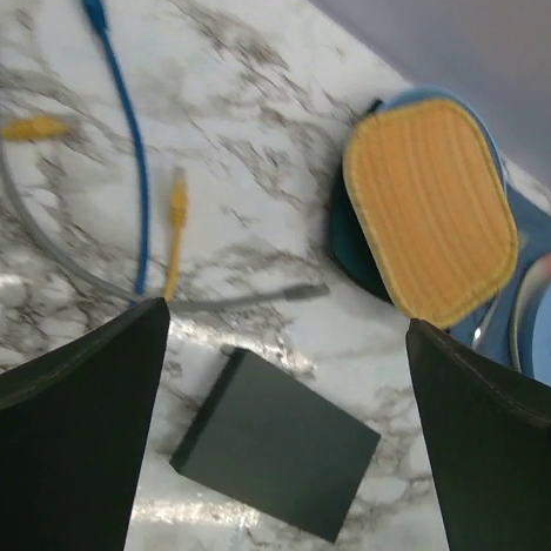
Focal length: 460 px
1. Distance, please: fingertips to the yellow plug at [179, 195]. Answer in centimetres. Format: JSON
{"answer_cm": 21.3}
